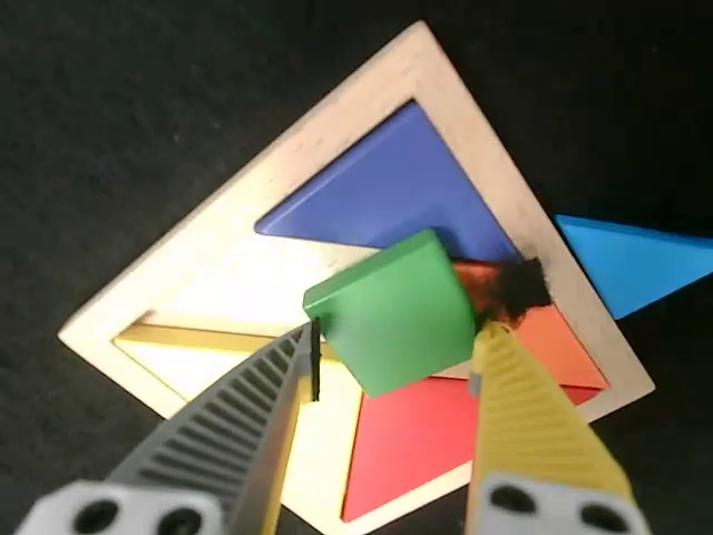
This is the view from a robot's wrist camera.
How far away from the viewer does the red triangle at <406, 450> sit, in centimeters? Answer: approximately 15.4 cm
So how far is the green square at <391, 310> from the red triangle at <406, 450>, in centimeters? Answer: approximately 5.8 cm
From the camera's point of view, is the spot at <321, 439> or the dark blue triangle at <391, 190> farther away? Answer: the spot at <321, 439>
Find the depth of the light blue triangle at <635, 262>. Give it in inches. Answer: approximately 4.9 in
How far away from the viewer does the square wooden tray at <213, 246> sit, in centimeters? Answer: approximately 12.1 cm
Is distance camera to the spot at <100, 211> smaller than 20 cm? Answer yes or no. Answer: yes
